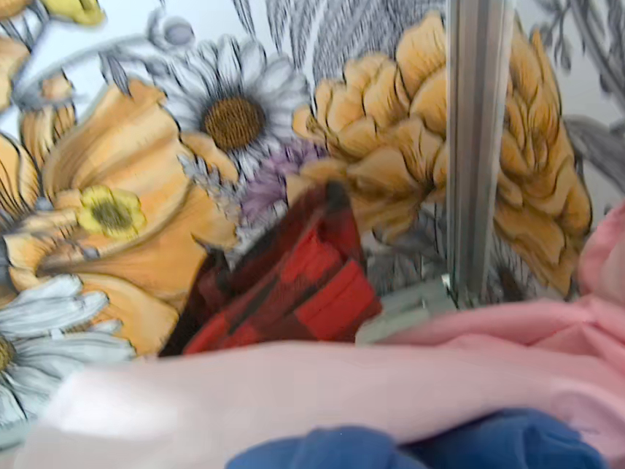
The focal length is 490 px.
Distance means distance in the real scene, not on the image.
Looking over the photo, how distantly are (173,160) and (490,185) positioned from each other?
306mm

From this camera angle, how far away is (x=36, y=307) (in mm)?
521

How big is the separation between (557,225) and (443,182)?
155 mm

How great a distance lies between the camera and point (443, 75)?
0.433 meters

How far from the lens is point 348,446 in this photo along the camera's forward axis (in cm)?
8.7

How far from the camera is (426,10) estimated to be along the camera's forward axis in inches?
15.13

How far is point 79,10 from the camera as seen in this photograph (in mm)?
335

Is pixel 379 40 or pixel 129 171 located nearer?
pixel 379 40

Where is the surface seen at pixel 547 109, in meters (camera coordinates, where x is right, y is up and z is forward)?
(0.172, 0.085, 0.348)

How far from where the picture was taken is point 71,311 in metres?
0.537

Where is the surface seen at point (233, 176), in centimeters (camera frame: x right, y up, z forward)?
(-7.3, 5.2, 46.0)

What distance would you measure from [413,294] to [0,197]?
18.08 inches

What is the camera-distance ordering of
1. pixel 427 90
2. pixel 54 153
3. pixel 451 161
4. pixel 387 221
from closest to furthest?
pixel 54 153 → pixel 427 90 → pixel 451 161 → pixel 387 221

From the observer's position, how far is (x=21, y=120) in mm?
381

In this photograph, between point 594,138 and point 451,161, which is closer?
point 594,138

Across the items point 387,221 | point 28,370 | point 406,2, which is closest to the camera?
point 406,2

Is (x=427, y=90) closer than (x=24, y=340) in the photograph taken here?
Yes

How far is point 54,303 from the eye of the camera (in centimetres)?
52.5

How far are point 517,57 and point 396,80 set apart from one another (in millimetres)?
102

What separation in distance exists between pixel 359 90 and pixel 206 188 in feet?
0.540

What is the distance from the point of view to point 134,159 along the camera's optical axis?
1.393 feet

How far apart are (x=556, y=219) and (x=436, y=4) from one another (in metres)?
0.188

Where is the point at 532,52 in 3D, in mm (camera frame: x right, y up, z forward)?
(161, 124, 346)
